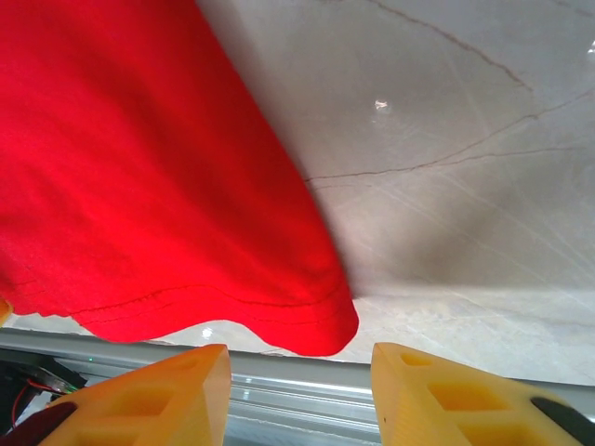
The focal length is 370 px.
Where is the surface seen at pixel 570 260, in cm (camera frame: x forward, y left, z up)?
(7.9, -6.1, -0.8)

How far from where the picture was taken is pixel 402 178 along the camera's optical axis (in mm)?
76

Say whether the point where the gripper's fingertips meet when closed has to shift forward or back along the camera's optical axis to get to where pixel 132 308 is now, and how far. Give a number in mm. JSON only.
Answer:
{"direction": "forward", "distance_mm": 39}

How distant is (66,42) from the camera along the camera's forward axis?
67 mm

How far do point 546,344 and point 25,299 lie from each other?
21.6 cm

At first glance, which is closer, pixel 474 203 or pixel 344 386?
pixel 474 203

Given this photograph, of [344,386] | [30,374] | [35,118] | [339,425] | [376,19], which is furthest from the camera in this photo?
[30,374]

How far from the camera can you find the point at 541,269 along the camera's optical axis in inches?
3.28

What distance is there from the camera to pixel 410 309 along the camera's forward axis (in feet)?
0.36

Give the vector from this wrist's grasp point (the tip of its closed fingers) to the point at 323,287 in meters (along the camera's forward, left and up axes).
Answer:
(0.001, -0.006, 0.019)

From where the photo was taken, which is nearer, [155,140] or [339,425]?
[155,140]

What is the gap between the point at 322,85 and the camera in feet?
0.22

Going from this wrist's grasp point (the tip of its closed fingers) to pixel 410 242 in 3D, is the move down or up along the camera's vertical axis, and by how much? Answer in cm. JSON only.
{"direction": "up", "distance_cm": 3.1}

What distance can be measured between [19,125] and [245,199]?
0.189ft

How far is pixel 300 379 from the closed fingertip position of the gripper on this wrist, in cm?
9.5

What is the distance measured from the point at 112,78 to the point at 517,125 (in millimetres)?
74

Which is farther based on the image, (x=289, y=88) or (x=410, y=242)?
(x=410, y=242)

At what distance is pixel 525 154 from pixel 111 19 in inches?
2.99

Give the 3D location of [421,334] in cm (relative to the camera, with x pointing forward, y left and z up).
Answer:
(11.7, -4.1, -3.5)

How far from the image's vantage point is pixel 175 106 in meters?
0.07

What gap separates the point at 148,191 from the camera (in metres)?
0.09

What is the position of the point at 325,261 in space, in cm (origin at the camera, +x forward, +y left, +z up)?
(9.1, -0.8, -0.9)

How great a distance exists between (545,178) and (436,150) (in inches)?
0.80

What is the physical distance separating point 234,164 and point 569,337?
0.10 meters

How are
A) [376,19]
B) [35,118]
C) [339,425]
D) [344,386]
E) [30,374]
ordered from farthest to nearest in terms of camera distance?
1. [30,374]
2. [339,425]
3. [344,386]
4. [35,118]
5. [376,19]

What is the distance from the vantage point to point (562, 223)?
0.07 meters

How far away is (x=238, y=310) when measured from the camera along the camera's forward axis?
110mm
